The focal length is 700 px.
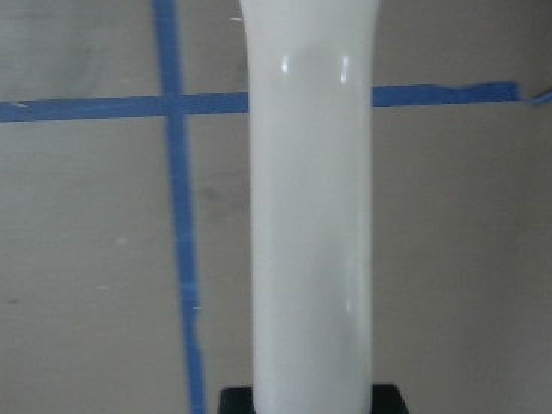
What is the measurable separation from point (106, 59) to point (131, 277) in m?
0.120

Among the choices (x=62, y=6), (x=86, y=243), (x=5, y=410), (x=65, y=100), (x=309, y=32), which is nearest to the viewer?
(x=309, y=32)

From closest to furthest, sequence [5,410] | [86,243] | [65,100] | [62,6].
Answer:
[62,6]
[65,100]
[86,243]
[5,410]

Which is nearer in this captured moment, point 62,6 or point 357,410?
point 357,410

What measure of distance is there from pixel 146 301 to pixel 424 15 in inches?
7.94

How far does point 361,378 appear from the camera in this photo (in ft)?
0.490

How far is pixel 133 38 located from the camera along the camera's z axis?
289 millimetres

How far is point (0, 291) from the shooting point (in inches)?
14.28

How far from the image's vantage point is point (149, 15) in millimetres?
284

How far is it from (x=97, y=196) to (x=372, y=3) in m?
0.218

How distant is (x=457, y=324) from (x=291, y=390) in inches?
10.14

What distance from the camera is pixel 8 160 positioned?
0.319 m

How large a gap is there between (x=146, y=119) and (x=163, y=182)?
34 millimetres

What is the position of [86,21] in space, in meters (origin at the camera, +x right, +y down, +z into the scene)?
(-0.079, -0.077, 0.285)

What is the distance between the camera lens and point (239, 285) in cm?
36.5

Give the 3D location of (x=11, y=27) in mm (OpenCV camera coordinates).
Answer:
(-111, -75, 285)

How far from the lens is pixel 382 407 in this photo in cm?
14.8

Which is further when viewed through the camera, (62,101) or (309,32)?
(62,101)

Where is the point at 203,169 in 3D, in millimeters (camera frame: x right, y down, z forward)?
(-34, -18, 325)

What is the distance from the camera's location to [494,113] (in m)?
0.314

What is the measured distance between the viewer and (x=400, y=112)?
1.025 feet

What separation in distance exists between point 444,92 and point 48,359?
0.256 metres

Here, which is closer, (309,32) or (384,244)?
(309,32)
